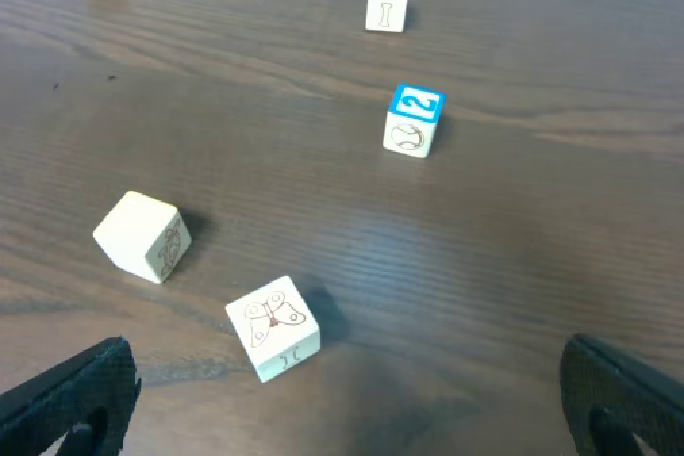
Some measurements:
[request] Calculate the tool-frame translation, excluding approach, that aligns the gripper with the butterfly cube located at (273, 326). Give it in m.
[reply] left: 0.03 meters / down: 0.05 meters
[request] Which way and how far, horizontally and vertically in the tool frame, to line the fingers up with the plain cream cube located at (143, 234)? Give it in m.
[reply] left: 0.09 meters / down: 0.02 meters
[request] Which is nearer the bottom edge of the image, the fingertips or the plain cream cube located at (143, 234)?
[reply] the fingertips
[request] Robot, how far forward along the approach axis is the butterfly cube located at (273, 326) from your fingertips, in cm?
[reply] 7 centimeters
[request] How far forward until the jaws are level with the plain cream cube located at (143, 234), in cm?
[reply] 11 centimeters
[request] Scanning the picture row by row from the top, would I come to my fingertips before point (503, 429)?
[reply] yes
